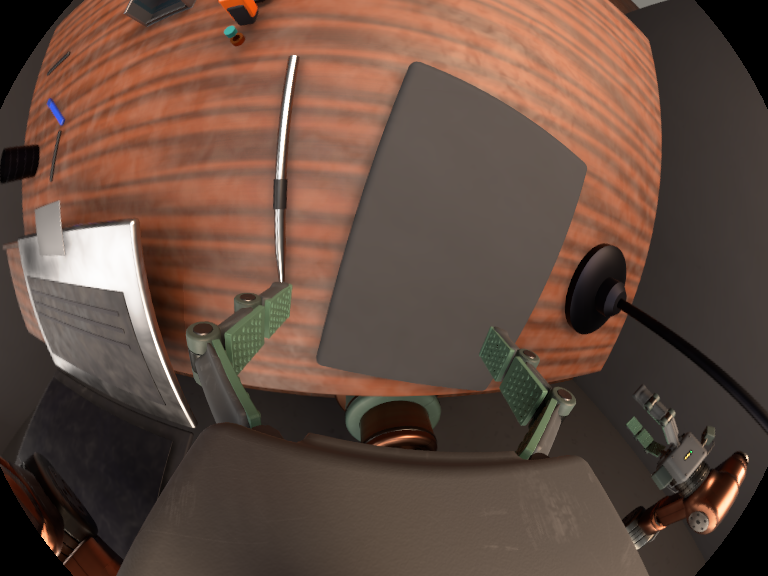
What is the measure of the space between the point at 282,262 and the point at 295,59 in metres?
0.287

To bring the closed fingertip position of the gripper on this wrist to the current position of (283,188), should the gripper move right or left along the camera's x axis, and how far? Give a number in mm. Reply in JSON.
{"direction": "left", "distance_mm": 134}

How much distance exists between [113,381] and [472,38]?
0.850 meters

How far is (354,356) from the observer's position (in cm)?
38.9

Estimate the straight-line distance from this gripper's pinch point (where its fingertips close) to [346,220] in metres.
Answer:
0.208

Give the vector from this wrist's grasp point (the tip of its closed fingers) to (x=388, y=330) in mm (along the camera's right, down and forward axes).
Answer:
(2, 40, 208)

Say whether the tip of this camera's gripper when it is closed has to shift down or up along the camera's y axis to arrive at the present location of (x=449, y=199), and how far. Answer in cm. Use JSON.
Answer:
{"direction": "up", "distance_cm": 13.9}

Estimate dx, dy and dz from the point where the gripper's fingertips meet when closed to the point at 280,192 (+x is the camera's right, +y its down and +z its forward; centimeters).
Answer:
(-13.8, -14.6, 12.5)

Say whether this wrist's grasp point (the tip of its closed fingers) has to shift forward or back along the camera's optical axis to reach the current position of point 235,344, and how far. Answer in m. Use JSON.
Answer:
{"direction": "back", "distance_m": 0.074}

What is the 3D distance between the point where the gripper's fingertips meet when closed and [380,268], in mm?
178

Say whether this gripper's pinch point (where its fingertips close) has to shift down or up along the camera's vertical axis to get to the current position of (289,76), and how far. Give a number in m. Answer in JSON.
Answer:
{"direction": "up", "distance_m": 0.297}

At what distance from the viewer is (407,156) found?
0.941 ft

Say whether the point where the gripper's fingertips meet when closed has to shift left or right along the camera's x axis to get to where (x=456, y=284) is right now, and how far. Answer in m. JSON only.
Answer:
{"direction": "right", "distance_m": 0.100}

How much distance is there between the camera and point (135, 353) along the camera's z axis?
0.800 feet

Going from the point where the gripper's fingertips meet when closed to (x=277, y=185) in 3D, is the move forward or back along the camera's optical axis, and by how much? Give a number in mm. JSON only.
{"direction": "forward", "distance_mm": 121}

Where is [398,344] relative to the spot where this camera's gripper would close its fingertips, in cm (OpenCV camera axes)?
(1.8, 6.4, 22.0)

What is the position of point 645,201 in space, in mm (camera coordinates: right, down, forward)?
(638, -211, 360)

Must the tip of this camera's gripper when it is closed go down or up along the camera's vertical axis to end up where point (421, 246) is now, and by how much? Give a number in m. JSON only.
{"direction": "up", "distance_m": 0.078}

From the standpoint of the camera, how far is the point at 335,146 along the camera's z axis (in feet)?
0.964

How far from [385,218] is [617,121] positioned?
21.74 inches
